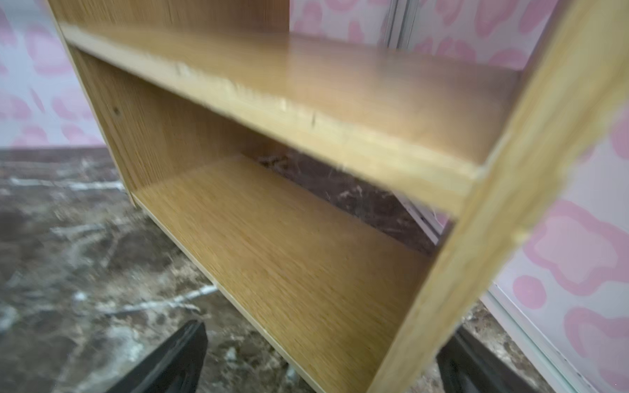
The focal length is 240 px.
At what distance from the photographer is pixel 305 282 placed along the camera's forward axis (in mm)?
202

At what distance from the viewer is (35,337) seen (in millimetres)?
173

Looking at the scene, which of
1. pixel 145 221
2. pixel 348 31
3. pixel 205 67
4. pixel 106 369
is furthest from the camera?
pixel 348 31

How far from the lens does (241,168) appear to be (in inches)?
13.37

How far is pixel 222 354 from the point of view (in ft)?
0.563

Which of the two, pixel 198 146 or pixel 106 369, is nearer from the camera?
pixel 106 369

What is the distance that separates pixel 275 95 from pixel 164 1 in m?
0.262

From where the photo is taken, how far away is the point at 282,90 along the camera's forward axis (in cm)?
7.9

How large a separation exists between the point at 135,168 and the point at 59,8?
136 millimetres

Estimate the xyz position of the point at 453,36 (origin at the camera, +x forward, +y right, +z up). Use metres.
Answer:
(0.353, 0.208, 0.223)

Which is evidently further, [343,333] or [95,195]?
[95,195]

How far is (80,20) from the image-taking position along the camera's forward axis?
19.5 centimetres

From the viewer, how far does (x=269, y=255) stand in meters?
0.222

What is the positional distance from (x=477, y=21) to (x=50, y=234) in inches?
22.13

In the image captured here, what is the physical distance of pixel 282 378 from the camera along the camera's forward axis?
163mm

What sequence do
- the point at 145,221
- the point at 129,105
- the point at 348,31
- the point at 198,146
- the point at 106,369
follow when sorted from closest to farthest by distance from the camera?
the point at 106,369 → the point at 129,105 → the point at 145,221 → the point at 198,146 → the point at 348,31

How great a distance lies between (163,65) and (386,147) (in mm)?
109

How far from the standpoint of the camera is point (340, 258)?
0.745ft

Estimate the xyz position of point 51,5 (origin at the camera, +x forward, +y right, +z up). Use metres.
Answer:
(0.181, -0.198, 0.134)

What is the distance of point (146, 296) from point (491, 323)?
0.302 metres

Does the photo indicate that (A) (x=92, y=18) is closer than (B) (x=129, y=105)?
Yes

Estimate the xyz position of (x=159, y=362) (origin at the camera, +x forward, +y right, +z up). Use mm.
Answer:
(68, -45, -45)

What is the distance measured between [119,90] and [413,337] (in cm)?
30.5
